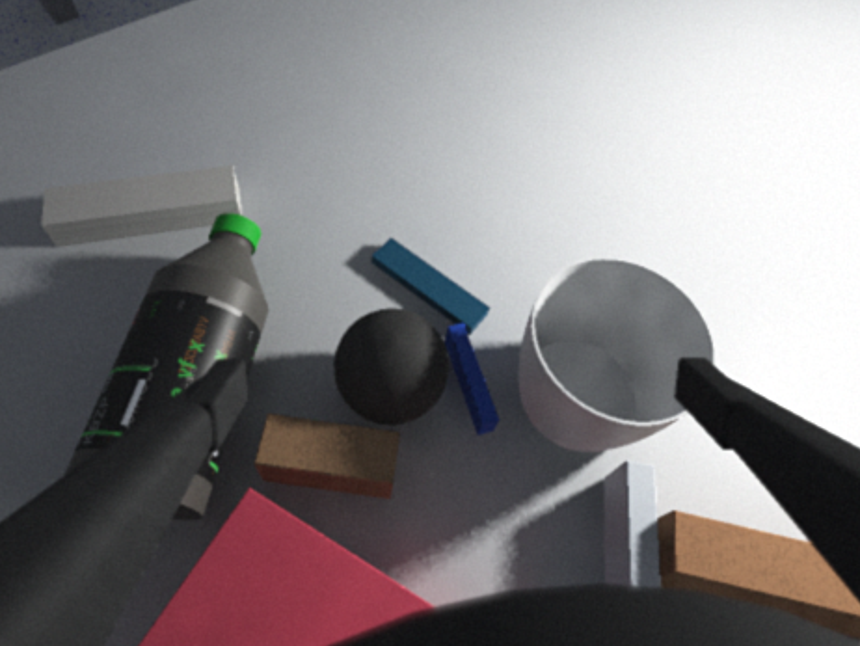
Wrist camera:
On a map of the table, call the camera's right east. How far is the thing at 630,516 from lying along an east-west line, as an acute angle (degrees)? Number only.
82
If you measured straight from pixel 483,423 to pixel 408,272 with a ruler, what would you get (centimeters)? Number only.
11.7
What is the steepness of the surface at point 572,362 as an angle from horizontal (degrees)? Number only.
0
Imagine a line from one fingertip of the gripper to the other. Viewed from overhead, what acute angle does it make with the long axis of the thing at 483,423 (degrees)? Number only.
74
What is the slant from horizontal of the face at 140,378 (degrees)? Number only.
11
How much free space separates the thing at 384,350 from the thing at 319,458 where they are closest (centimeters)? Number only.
0.5
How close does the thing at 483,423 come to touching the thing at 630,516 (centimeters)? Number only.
6.9
